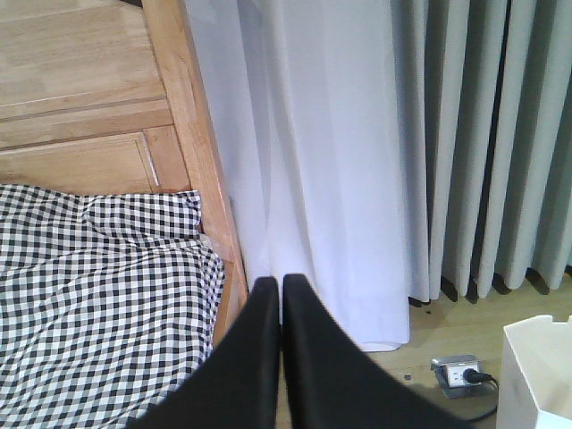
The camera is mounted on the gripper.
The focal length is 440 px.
* **the spot at (221, 405) distance from viewpoint:** 2.5 inches.
* **depth to the spot at (504, 372):** 27.6 inches.
* **the spot at (155, 370) distance from viewpoint:** 25.0 inches.
* **estimated depth of the spot at (43, 388):** 24.9 inches.
* **closer to viewer the spot at (54, 275) vs the spot at (538, 304):** The spot at (54, 275).
* **point-to-point distance the spot at (155, 370)–the spot at (504, 372):** 20.9 inches.
* **viewer distance to the spot at (454, 171):** 46.7 inches.
* **real distance the spot at (538, 304) to the spot at (454, 171):** 19.7 inches.
